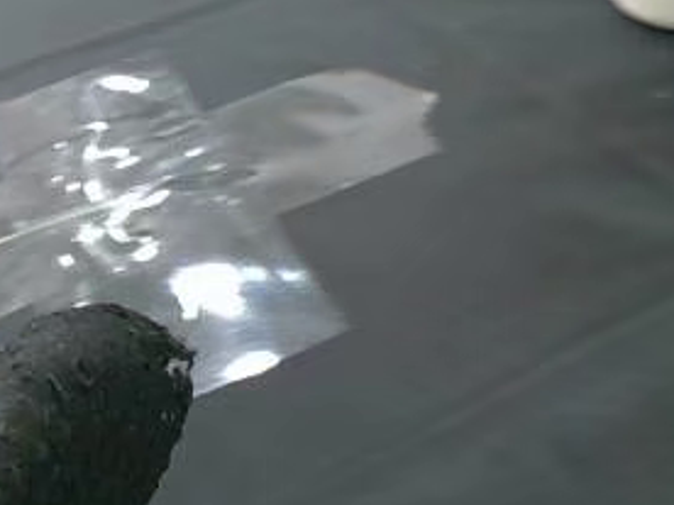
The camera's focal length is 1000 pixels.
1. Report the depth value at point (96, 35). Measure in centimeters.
The depth is 35.3 centimeters.
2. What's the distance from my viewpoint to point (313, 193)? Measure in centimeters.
I'd say 25.9 centimeters.
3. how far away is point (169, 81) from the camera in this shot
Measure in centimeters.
Looks like 31.8 centimeters.
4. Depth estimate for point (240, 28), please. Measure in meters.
It's about 0.340 meters away.
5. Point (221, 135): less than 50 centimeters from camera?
yep
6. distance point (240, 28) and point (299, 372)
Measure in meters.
0.167 meters
